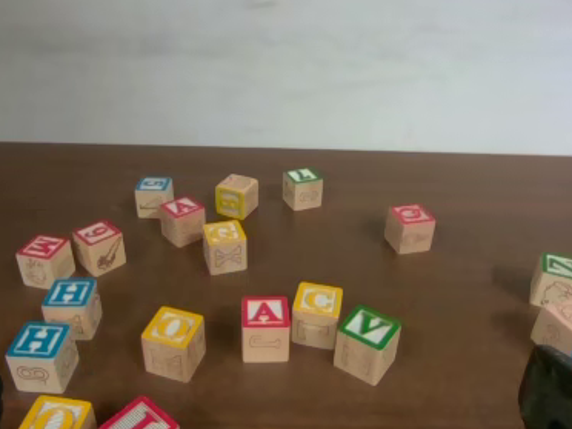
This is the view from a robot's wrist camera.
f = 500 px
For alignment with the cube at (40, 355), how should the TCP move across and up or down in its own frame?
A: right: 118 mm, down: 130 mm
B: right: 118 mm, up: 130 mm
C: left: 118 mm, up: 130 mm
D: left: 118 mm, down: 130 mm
D
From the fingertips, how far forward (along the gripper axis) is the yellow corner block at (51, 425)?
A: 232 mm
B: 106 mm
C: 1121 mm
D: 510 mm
B
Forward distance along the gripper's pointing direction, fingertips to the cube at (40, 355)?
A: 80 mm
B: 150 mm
B
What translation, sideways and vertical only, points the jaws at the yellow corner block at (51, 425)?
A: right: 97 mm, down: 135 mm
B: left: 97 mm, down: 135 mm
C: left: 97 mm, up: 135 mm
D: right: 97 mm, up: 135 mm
B
